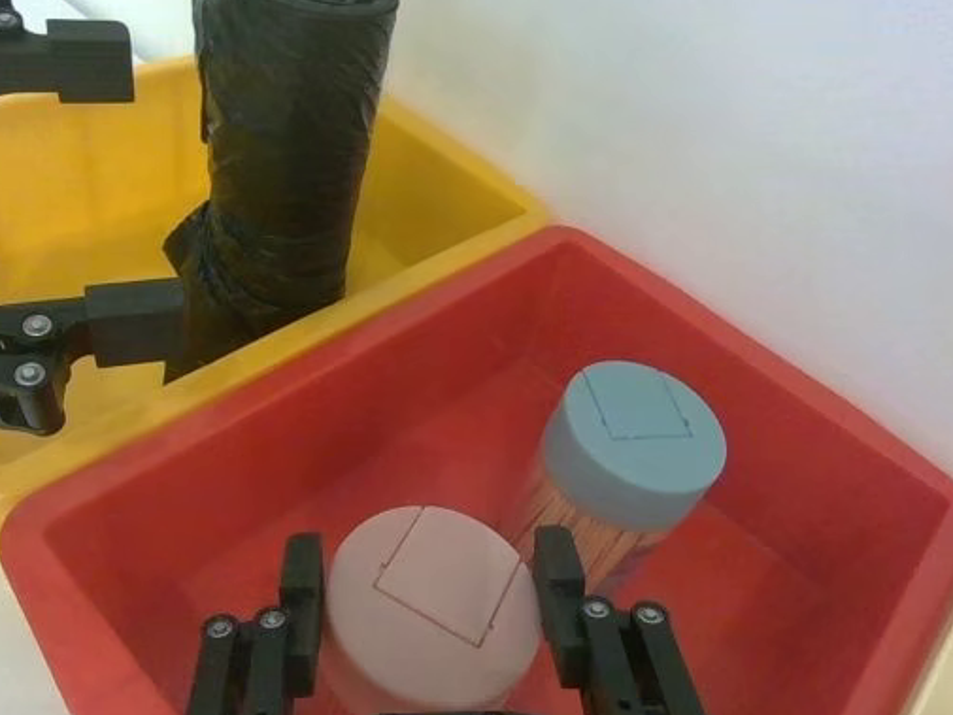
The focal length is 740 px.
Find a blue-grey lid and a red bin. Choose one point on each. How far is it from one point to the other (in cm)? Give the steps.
Blue-grey lid: at (635, 449), depth ≈ 20.3 cm
Red bin: at (265, 399), depth ≈ 20.6 cm
Offset across the image ≈ 10.3 cm
Depth offset = 20.6 − 20.3 = 0.3 cm
Straight-line distance = √(offset across the image² + depth offset²) = √(10.3² + 0.3²) = 10.3 cm
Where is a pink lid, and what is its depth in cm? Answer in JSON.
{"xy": [433, 600], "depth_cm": 15.5}
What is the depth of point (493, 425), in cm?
30.2
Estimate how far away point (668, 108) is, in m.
0.27
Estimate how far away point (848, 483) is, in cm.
25.0
